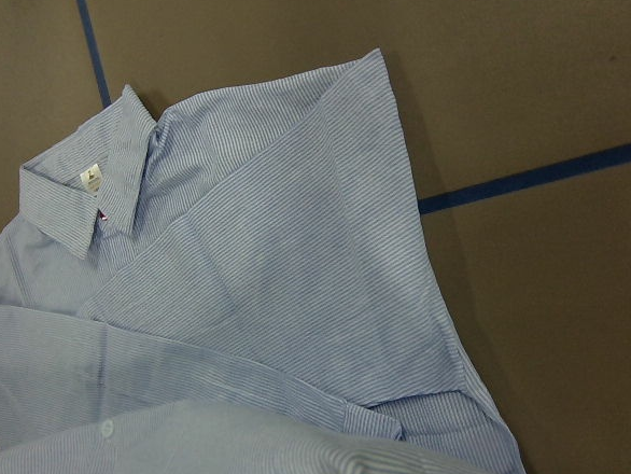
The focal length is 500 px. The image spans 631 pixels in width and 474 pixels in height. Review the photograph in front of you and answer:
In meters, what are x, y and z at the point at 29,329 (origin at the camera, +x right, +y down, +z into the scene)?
(-0.288, 0.093, 0.494)

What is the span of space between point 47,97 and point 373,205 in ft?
1.084

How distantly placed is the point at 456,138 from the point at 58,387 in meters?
0.436

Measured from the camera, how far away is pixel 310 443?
197 millimetres

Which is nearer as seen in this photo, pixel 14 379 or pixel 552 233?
pixel 552 233

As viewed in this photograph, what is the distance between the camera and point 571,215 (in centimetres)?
29.0

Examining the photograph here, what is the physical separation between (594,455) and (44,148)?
1.644 ft

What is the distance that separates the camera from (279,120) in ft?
1.176

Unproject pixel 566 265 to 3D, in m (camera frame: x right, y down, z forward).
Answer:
(0.146, 0.017, 0.293)

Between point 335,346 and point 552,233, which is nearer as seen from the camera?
point 552,233

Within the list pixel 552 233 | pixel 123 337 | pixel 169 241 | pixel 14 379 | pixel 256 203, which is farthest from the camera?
pixel 14 379

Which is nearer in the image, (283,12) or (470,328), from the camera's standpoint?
(470,328)

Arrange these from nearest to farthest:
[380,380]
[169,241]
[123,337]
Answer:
1. [380,380]
2. [169,241]
3. [123,337]

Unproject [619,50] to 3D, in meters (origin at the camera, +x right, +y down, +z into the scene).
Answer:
(0.165, -0.101, 0.273)

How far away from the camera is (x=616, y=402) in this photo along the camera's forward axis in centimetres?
28.8

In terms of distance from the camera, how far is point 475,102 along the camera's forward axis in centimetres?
30.6

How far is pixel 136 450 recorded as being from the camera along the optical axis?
26.7cm

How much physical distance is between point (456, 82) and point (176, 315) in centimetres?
27.9

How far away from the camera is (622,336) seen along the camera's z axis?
28.4cm

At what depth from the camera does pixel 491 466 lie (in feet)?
1.048

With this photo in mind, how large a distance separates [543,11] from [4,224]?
507 mm

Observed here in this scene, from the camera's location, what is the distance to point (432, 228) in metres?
0.324

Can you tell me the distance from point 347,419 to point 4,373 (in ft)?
1.281
